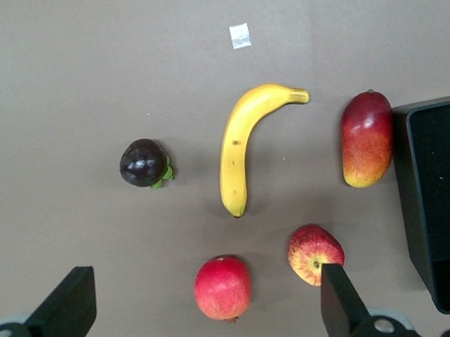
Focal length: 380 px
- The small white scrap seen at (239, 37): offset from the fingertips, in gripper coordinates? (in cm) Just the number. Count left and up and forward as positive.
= (-1.7, 15.2, 35.4)
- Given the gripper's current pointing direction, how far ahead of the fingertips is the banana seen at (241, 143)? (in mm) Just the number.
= 327
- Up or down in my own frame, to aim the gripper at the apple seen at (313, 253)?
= down
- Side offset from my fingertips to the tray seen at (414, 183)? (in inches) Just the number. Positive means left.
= -8.2
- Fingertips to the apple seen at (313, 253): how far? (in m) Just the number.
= 0.337
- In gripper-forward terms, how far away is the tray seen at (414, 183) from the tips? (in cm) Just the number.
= 25.5
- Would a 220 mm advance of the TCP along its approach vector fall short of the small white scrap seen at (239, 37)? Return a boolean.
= true
